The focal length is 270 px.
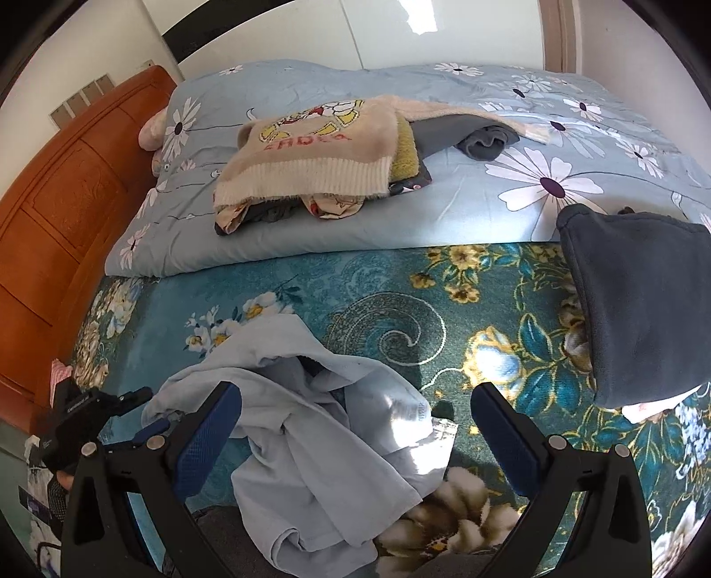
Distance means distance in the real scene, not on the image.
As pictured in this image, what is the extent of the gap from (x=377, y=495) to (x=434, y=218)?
0.335 metres

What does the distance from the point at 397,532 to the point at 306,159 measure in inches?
18.61

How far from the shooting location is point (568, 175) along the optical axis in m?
0.297

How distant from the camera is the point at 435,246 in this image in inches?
14.48

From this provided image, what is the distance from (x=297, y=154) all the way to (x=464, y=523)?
1.635ft

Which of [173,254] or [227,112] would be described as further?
[227,112]

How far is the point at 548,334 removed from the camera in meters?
0.260

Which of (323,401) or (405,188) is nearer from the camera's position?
(323,401)

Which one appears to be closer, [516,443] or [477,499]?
[516,443]

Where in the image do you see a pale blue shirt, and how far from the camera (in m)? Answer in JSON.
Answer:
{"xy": [311, 427], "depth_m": 0.240}

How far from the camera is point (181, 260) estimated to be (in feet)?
1.584

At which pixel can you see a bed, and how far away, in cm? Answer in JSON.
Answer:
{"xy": [400, 285], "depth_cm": 35.5}

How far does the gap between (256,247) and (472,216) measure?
33.7 centimetres

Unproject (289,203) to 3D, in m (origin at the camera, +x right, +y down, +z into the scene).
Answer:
(-0.105, -0.164, 0.412)

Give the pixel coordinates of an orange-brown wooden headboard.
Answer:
[58,214]

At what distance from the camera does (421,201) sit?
0.357 meters

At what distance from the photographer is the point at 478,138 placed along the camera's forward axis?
0.352 metres

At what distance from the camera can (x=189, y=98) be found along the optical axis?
648 mm

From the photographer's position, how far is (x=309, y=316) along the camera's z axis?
0.371 metres

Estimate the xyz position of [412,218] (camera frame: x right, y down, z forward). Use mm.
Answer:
(78, -117, 354)
